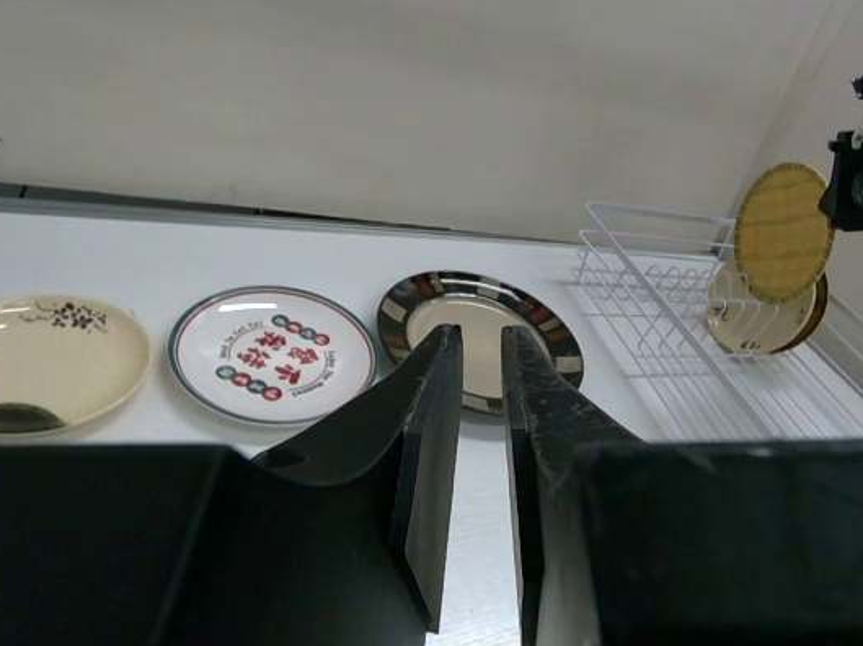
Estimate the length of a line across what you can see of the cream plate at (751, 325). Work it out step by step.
Physical span ≈ 13.3 cm
Opposite edges: (708, 300), (803, 326)
Span in the image = √((803 - 708)² + (326 - 300)²) = 98 px
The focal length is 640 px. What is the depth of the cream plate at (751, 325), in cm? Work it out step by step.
Depth = focal length × physical span / span in the image = 640 × 13.3 / 98 = 86.9 cm
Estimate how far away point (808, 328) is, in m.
0.778
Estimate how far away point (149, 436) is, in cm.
47.2
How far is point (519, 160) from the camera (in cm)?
88.3
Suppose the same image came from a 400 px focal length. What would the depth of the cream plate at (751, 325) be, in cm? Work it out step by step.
Depth = focal length × physical span / span in the image = 400 × 13.3 / 98 = 54.3 cm
